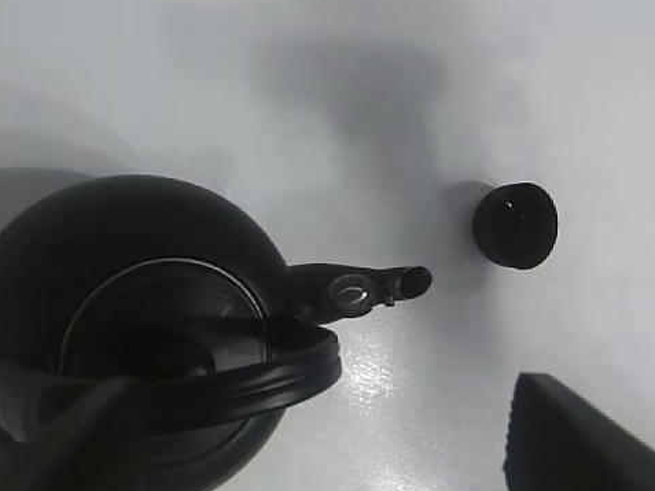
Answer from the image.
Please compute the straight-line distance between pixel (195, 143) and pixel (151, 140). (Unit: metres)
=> ~0.021 metres
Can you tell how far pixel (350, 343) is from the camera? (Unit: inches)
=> ~14.3 inches
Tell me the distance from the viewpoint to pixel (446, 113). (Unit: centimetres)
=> ~38.9 centimetres
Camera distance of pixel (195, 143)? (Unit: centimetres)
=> ~32.5 centimetres
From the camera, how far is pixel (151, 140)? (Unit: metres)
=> ~0.316 metres
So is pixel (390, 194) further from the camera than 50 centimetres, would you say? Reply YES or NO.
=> NO
